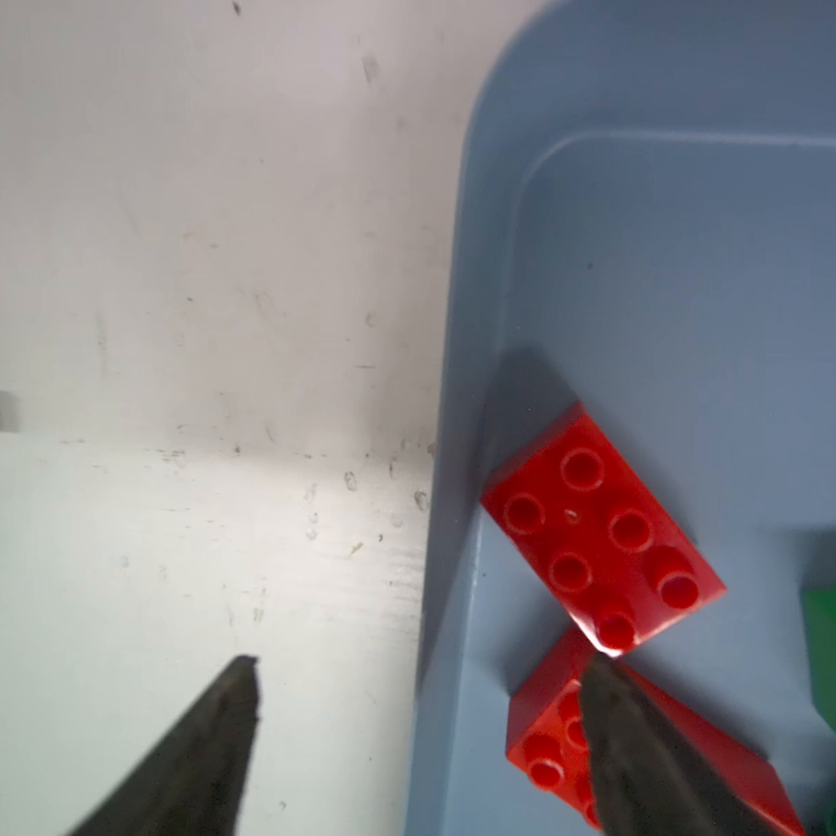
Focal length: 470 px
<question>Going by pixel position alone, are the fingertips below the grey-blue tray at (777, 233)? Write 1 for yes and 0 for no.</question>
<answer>1</answer>
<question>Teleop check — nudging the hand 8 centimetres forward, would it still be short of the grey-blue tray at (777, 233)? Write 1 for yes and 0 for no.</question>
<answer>0</answer>
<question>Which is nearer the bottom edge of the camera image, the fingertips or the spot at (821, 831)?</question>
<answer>the spot at (821, 831)</answer>
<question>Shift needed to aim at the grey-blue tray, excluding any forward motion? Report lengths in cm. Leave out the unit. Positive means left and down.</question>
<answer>[-8.1, -7.4]</answer>
